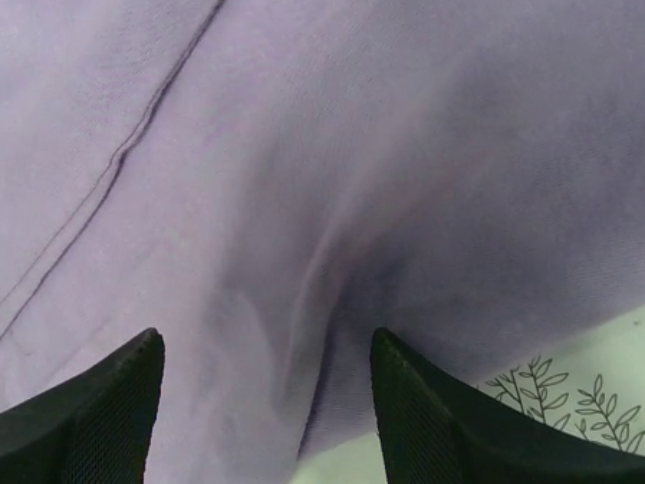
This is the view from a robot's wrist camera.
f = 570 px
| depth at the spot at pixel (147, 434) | 12.4 cm |
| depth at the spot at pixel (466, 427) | 8.4 cm |
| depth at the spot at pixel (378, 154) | 14.3 cm |
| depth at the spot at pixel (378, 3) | 13.4 cm |
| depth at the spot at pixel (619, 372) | 12.8 cm |
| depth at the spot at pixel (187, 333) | 19.4 cm |
